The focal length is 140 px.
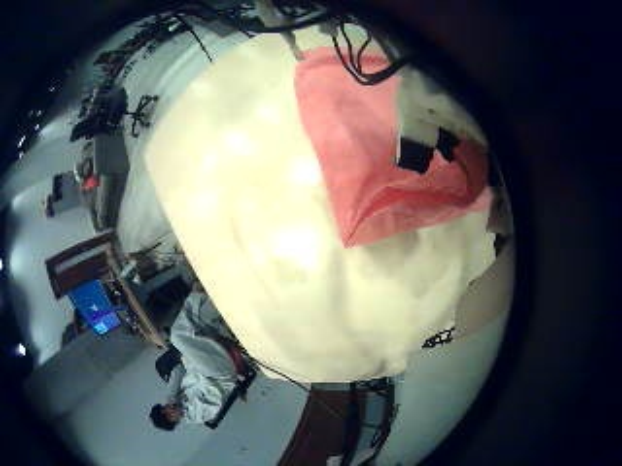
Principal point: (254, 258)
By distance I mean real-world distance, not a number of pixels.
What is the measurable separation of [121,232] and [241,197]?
3925mm

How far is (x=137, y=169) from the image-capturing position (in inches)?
59.91

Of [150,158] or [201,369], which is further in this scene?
[201,369]

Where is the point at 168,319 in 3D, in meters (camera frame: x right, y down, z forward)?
(-1.137, 0.808, 1.662)

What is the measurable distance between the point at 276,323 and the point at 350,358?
176 millimetres

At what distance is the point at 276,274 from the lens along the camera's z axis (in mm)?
232

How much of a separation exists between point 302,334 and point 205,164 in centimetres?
36.3

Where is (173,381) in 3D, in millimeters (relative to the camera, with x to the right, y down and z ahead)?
(-655, 1009, 854)

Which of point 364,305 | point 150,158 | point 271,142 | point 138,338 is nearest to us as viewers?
point 271,142

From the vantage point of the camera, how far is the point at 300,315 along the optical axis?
9.51 inches

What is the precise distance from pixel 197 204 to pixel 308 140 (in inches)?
8.39

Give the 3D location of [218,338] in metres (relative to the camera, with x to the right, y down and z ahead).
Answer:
(-0.239, 0.542, 0.886)

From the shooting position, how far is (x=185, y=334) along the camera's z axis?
75.0 centimetres

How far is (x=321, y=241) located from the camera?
18.1cm

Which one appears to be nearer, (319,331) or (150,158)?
(319,331)

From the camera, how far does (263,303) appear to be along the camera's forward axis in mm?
271

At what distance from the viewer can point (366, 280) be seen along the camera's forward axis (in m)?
0.169

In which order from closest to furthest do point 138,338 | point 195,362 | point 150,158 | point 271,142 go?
point 271,142 → point 150,158 → point 195,362 → point 138,338

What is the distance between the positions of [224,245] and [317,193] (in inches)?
6.89

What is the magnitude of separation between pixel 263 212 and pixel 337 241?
10.9 cm

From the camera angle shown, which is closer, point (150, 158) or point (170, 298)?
point (150, 158)

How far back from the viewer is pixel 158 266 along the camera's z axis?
200.8cm

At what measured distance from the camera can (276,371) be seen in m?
0.336
